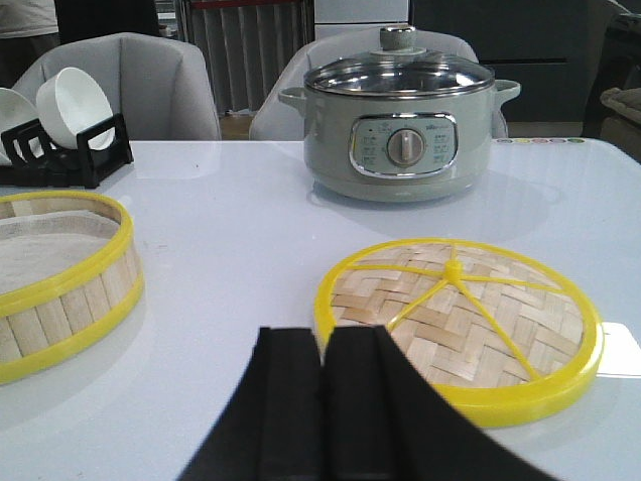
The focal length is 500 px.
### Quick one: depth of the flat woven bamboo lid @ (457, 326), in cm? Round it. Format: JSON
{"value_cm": 35}

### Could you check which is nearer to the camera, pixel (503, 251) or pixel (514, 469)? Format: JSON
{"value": "pixel (514, 469)"}

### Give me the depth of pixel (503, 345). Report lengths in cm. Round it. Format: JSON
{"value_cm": 34}

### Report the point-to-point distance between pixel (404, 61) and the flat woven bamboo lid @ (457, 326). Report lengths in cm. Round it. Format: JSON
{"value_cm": 37}

